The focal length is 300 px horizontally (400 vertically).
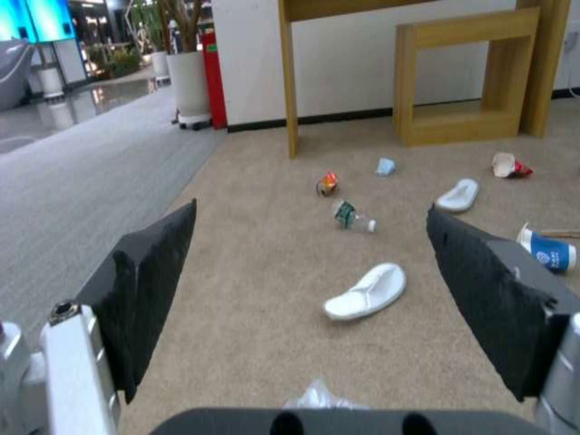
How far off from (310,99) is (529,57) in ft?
4.084

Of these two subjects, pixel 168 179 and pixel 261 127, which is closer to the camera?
pixel 168 179

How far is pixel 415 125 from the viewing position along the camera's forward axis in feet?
5.076

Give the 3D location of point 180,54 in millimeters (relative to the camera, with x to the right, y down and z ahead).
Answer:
(-867, -962, 2270)

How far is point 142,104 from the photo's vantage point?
154.00 inches

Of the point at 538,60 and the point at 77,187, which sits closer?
the point at 538,60

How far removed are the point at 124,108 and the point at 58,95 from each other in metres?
2.752

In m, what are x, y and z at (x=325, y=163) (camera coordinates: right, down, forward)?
(0.180, -0.218, 1.539)

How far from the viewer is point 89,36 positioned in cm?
613.0

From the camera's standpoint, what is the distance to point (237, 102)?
2173mm

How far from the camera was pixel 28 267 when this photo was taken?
3.618ft

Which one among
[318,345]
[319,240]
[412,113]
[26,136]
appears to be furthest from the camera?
[26,136]

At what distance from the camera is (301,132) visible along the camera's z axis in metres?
2.055

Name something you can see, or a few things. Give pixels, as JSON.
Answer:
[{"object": "bag", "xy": [318, 396]}]

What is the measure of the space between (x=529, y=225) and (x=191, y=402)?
3.461ft

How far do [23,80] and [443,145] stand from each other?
22.215 ft

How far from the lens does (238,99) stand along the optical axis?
2.166m

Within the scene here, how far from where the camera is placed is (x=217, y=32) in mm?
2026
